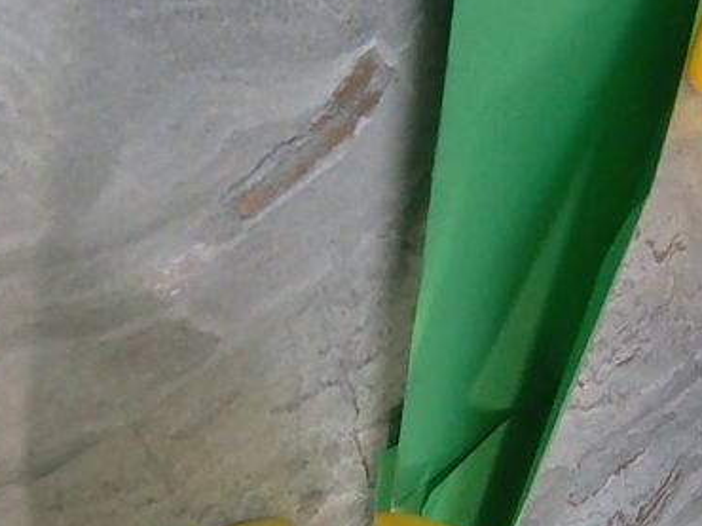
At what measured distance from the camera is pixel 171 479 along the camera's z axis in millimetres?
78

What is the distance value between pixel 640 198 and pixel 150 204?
88 mm

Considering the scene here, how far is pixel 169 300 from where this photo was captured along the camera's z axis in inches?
2.83

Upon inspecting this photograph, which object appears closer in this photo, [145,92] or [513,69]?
[145,92]

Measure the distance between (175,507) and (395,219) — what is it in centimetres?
4.1

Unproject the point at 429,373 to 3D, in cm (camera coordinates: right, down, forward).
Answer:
(1.1, 1.5, 10.1)

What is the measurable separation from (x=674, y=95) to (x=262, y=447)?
8.8 cm

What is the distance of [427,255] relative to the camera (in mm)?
95

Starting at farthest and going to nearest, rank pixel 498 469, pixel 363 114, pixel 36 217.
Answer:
pixel 498 469
pixel 363 114
pixel 36 217

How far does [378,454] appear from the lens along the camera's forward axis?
101 mm

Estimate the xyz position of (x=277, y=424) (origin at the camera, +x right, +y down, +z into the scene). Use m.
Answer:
(-0.009, 0.019, 0.086)

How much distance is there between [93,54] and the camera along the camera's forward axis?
0.199ft

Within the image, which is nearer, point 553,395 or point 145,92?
point 145,92

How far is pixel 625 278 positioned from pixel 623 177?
2.2 cm

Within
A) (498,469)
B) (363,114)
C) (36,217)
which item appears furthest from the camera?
(498,469)

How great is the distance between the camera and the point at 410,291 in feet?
0.315

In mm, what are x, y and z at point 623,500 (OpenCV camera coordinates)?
(59, 51, 162)

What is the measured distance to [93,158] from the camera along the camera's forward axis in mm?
63

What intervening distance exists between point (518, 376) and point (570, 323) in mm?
14

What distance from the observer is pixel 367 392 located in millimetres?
95

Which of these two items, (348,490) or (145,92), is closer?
(145,92)

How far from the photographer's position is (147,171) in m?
0.067

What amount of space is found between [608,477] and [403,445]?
0.071 m
